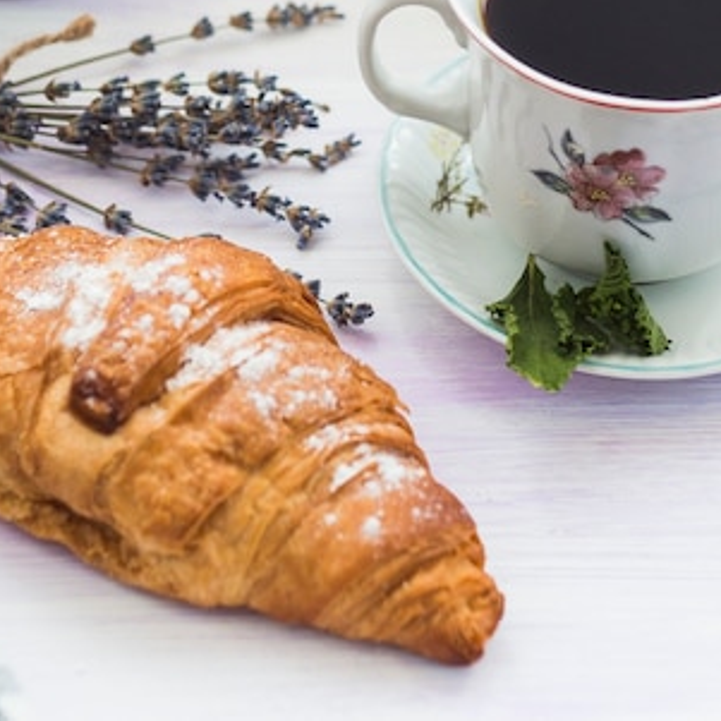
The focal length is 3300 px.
Input: How do the white ceramic cup near (595, 125) and the dried lavender sprig near (207, 32) compare, which is closer to the camera?
Output: the white ceramic cup
Input: What's the depth to the white saucer near (693, 305)?
Output: approx. 88.0 cm
